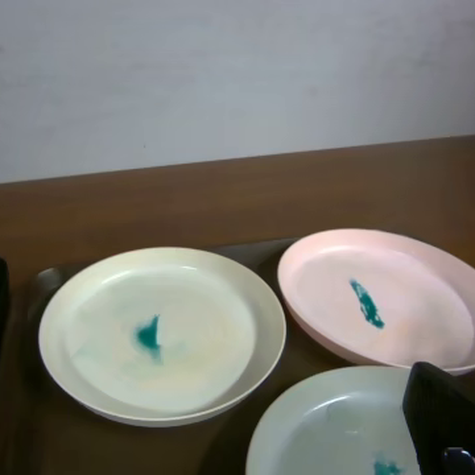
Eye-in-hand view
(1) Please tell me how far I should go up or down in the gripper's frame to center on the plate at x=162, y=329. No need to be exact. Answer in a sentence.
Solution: For the arm to point straight at the plate at x=162, y=329, its up/down shift in gripper coordinates is 15 centimetres down.
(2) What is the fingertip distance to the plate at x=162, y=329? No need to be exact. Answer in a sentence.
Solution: The distance separating the plate at x=162, y=329 from the fingertips is 26 centimetres.
